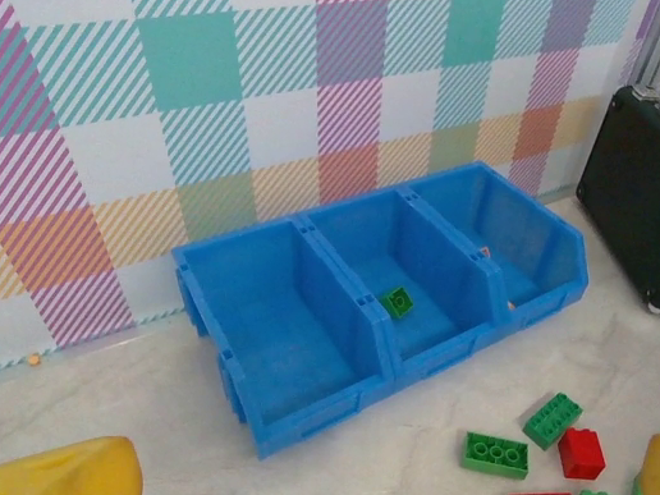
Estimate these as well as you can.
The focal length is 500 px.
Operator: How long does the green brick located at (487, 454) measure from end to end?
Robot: 6.3 cm
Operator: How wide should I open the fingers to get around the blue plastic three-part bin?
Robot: 24.5 cm
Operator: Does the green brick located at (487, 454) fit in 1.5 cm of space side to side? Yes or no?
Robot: No
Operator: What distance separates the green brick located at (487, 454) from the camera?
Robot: 50.7 cm
